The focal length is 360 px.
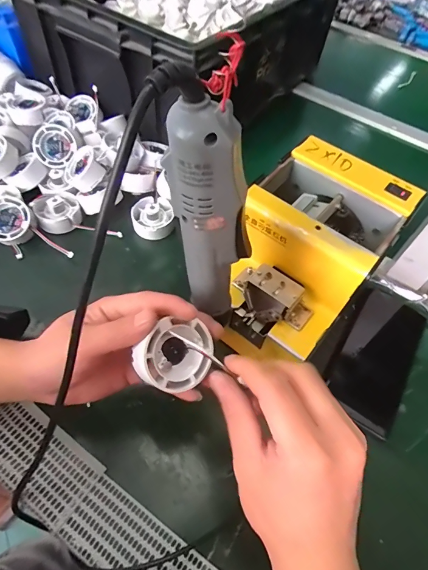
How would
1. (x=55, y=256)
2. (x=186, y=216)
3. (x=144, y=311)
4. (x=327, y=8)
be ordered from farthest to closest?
(x=327, y=8)
(x=55, y=256)
(x=144, y=311)
(x=186, y=216)

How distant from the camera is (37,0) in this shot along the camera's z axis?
527mm

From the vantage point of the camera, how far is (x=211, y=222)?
21.5cm

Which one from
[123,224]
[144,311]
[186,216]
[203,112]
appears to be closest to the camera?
[203,112]

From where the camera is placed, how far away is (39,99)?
57.9 cm

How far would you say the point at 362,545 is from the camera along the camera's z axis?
0.29 m

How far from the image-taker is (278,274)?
1.023 feet

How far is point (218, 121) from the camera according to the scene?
0.17m

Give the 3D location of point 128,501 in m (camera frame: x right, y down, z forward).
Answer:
(-0.071, 0.179, 0.295)

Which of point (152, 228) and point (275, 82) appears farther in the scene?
point (275, 82)

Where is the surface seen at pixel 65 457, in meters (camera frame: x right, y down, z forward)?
(-0.128, 0.149, 0.308)

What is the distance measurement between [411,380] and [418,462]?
80mm

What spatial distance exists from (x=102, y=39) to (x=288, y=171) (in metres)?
0.38

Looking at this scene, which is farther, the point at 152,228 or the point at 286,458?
the point at 152,228

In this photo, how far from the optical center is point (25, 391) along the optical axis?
0.896 feet

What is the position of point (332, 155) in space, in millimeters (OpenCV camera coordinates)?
(113, -124, 342)

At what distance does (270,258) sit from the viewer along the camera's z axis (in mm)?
332

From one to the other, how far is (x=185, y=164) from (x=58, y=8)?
1.534ft

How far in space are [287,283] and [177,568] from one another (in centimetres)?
23.8

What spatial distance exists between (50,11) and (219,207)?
0.50m

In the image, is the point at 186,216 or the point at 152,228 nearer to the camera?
the point at 186,216

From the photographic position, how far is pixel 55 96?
592 mm

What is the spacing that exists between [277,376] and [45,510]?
227mm
